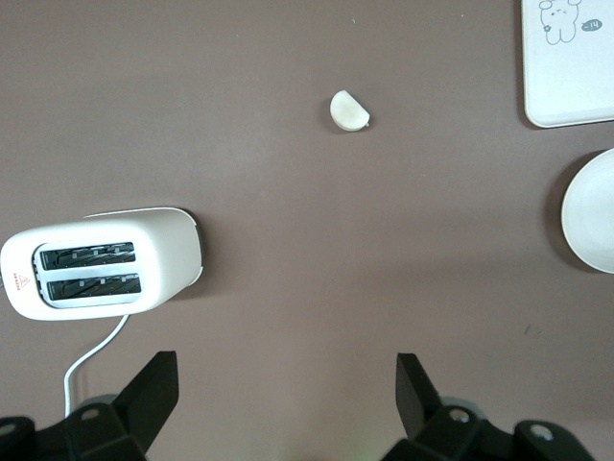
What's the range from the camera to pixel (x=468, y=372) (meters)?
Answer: Roughly 0.632 m
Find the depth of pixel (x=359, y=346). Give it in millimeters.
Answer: Roughly 635 mm
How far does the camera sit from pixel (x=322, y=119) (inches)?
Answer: Roughly 23.0 in
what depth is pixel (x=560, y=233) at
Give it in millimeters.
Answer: Roughly 592 mm
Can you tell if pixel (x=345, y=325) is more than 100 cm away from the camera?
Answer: No
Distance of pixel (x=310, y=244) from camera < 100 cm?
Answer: Yes
